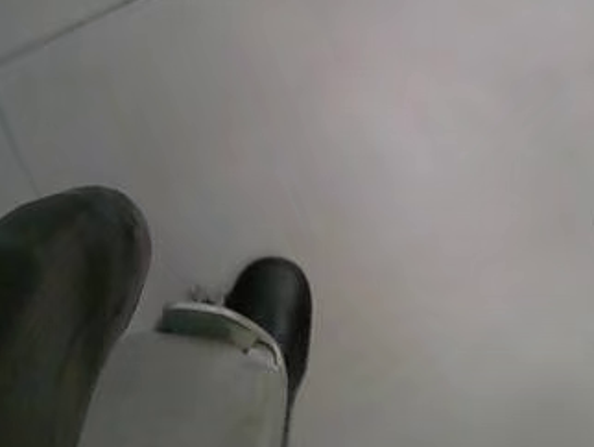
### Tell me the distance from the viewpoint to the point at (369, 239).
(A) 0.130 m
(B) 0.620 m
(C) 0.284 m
(B)

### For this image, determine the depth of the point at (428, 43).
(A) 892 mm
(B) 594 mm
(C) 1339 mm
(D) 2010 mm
(B)

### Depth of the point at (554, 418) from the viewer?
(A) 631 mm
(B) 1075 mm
(A)

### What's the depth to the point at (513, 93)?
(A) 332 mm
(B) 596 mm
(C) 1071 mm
(B)

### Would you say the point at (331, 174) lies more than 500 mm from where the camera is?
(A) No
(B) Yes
(B)

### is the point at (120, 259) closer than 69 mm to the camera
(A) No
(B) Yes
(A)

